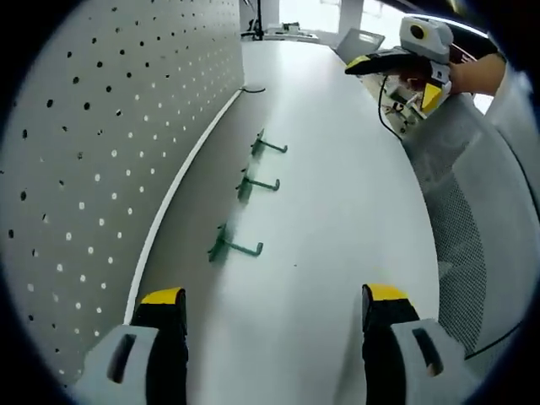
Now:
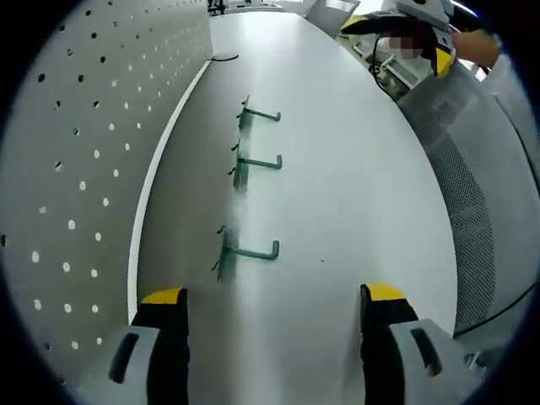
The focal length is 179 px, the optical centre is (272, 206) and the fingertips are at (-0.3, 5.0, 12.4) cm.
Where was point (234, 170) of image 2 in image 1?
[239, 186]
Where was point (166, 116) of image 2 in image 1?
[194, 138]
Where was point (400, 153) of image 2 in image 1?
[392, 188]
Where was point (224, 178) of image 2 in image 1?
[232, 191]
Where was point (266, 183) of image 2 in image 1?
[264, 200]
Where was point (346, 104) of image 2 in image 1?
[349, 141]
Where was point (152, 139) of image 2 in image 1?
[176, 160]
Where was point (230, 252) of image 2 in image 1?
[224, 244]
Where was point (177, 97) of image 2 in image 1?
[206, 123]
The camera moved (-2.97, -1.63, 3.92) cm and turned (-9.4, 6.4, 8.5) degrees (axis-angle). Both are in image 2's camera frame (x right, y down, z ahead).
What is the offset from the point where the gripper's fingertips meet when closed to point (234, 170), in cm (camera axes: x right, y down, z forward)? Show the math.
Same point in image 1: (239, 186)
Lens distortion: too large to triangulate
Depth by eye ≈ 14.9 cm
Right of the camera ≈ -3.3 cm
Down from the camera ≈ -3.1 cm
Offset = (right, down, depth) − fingertips = (-3.3, -3.1, 14.9) − (-0.3, 5.0, 12.4) = (-3.0, -8.1, 2.5) cm
Is that point where the fingertips would close? no
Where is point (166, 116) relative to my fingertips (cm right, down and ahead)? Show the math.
Same point in image 1: (194, 138)
Lens distortion: too large to triangulate
Depth by eye ≈ 16.4 cm
Right of the camera ≈ -12.5 cm
Down from the camera ≈ -10.6 cm
Offset = (right, down, depth) − fingertips = (-12.5, -10.6, 16.4) − (-0.3, 5.0, 12.4) = (-12.2, -15.6, 4.0) cm
Is that point where the fingertips would close? no
